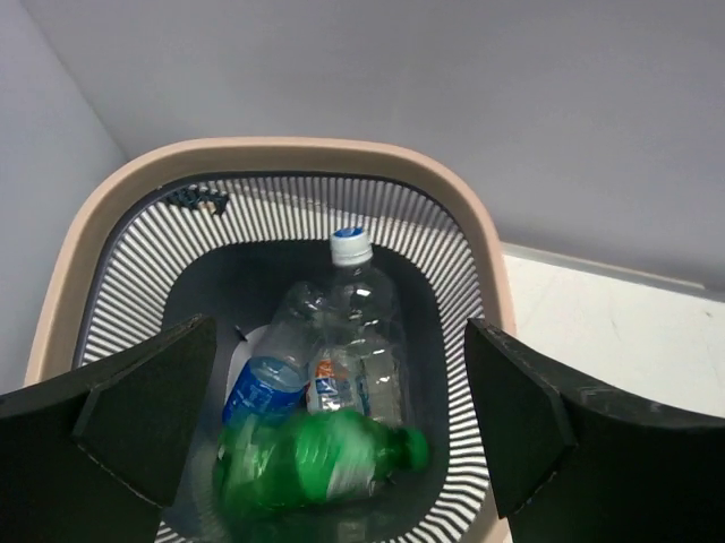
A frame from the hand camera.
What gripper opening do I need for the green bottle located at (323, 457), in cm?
Roughly 6.6 cm.
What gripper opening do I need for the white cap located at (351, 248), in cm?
Roughly 3.1 cm.
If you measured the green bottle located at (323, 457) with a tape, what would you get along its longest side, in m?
around 0.167 m
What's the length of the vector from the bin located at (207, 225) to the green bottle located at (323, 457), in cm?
About 19.2 cm.
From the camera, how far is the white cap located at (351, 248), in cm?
Roughly 34.0 cm.
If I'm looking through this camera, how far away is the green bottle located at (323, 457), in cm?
Around 32.4 cm.
